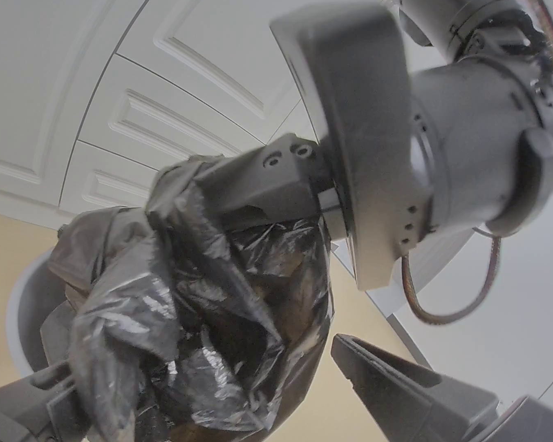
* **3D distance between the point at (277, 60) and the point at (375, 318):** 193 cm
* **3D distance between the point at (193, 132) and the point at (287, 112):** 24 cm
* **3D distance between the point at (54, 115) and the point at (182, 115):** 26 cm
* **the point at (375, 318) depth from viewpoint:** 168 cm
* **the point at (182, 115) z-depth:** 39 cm
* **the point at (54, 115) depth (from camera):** 24 cm
